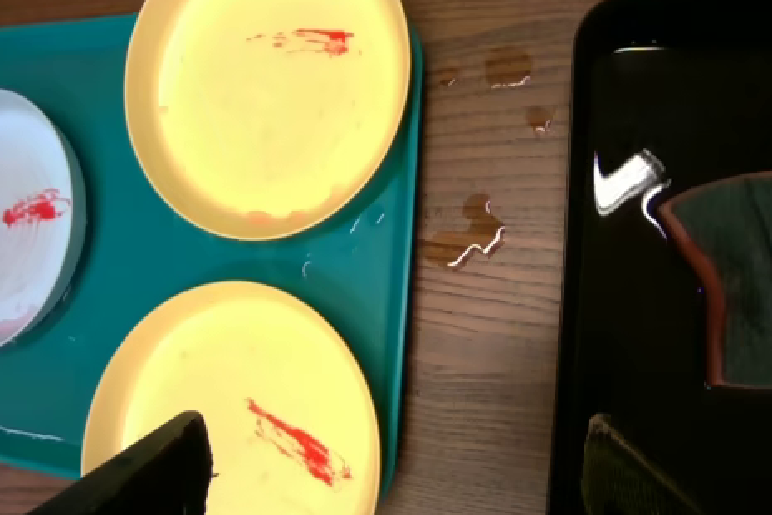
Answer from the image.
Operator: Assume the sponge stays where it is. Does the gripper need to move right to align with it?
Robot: Yes
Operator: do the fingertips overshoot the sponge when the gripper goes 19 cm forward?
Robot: Yes
